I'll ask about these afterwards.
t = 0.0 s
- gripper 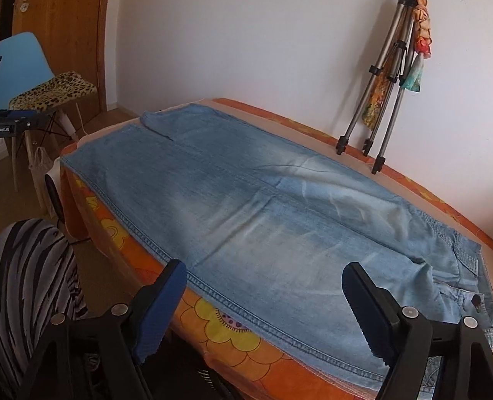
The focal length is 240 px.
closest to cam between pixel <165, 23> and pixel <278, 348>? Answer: Pixel <278, 348>.
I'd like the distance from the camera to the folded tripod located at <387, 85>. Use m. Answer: 0.477 metres.
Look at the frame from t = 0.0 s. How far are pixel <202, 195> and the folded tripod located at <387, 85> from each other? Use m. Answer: 0.519 metres.
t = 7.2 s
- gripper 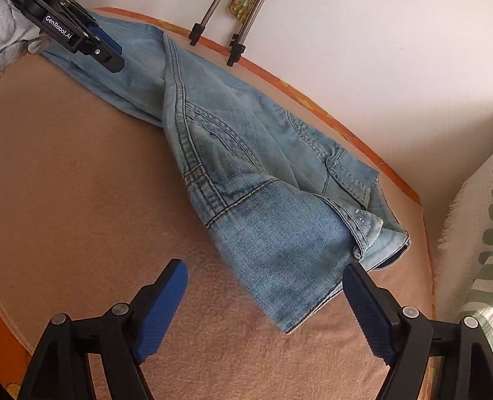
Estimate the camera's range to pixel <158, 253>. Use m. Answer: 0.150 metres.
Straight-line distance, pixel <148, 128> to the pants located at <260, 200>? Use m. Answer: 0.152 metres.
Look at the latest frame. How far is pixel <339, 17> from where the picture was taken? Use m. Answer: 0.355 metres.
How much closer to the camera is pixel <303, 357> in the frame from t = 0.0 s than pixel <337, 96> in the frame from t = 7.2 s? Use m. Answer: 0.261 metres.
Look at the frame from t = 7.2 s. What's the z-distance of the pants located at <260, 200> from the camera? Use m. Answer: 0.136 metres.
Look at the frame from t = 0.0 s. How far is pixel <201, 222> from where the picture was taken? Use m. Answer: 0.334 metres.
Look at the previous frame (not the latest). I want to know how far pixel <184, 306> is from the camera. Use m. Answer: 0.244 metres.
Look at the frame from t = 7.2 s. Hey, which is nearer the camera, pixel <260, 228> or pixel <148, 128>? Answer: Pixel <260, 228>.
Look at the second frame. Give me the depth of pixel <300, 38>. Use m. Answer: 0.423 metres.
